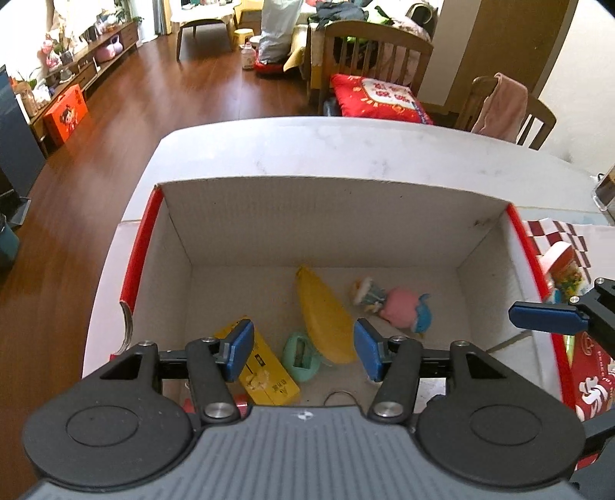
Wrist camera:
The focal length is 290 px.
Along the camera's viewing axis, the pink doll at [399, 307] is 22 cm out.
In the comparison between the yellow banana toy at [325, 315] and the yellow box at [265, 369], the closer to the camera is the yellow box.
Between the spot at [241, 225] and the red cushion at [379, 98], the greater distance from the camera belongs to the red cushion at [379, 98].
Looking through the camera, the open cardboard box at [330, 207] is about 20 cm away.
The spot at [507, 79] and the red cushion at [379, 98] sit about 48 cm from each other.
